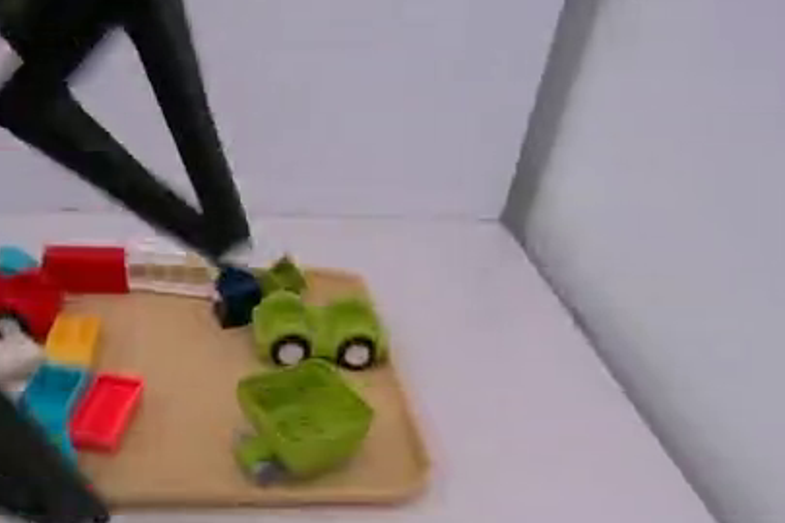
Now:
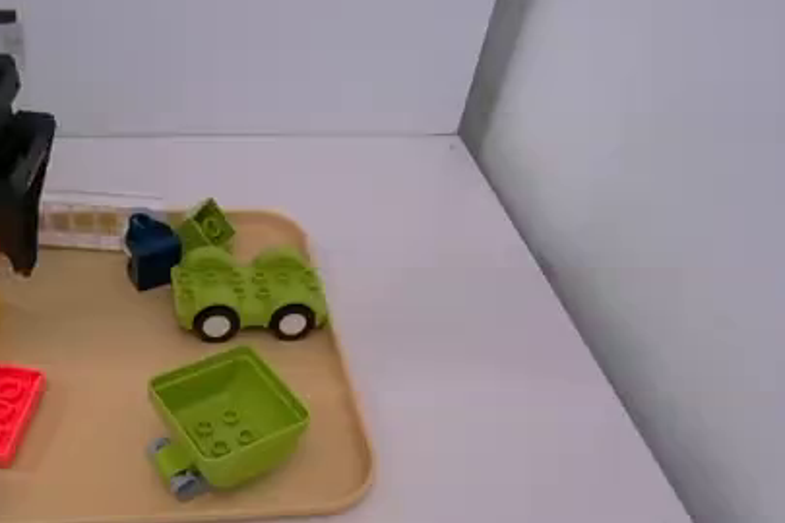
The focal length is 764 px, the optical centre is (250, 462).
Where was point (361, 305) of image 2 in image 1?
[416, 346]
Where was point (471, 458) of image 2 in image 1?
[516, 468]
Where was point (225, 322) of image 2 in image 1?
[299, 350]
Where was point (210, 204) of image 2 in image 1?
[286, 258]
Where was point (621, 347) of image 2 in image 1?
[652, 388]
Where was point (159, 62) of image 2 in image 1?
[245, 150]
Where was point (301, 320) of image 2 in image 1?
[364, 352]
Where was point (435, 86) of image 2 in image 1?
[481, 175]
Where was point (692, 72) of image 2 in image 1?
[703, 150]
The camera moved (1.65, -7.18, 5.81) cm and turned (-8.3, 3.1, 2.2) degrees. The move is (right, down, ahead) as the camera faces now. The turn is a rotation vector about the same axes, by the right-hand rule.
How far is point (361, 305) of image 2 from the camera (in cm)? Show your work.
Same point in image 1: (416, 346)
Lens distortion: small
Corrected for the turn = (416, 346) rotated by (8.3, -3.1, -2.2) degrees = (371, 225)
Parallax in y = 225 - 305 = -80 px
Pixels from centre = 225 - 462 = -237 px
Depth = (focal length * move down - pixels from centre * move ahead) / parallax = (764 * (-7.18) - (-237) * 5.81) / (-80) = (-5485.52 - (-1376.97)) / (-80) = -4108.55 / (-80) = 51.4 cm
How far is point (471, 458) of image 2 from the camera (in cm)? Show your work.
Same point in image 1: (516, 468)
Lens distortion: small
Corrected for the turn = (516, 468) rotated by (8.3, -3.1, -2.2) degrees = (471, 348)
Parallax in y = 348 - 458 = -110 px
Pixels from centre = 348 - 462 = -114 px
Depth = (focal length * move down - pixels from centre * move ahead) / parallax = (764 * (-7.18) - (-114) * 5.81) / (-110) = (-5485.52 - (-662.34)) / (-110) = -4823.18 / (-110) = 43.8 cm
